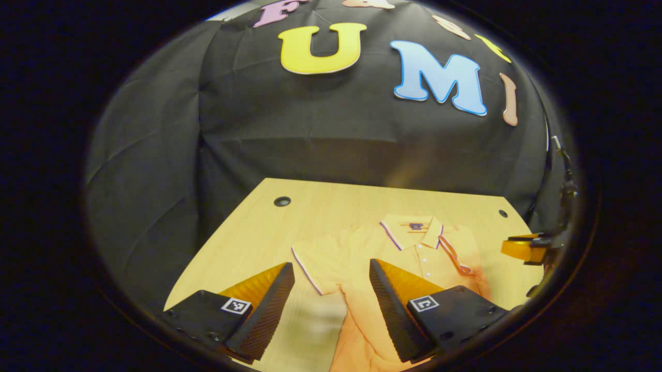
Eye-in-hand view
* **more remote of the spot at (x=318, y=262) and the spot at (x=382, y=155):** the spot at (x=382, y=155)
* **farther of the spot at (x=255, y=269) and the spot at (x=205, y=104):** the spot at (x=205, y=104)
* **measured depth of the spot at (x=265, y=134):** 583 millimetres
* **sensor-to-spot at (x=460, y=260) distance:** 278 millimetres
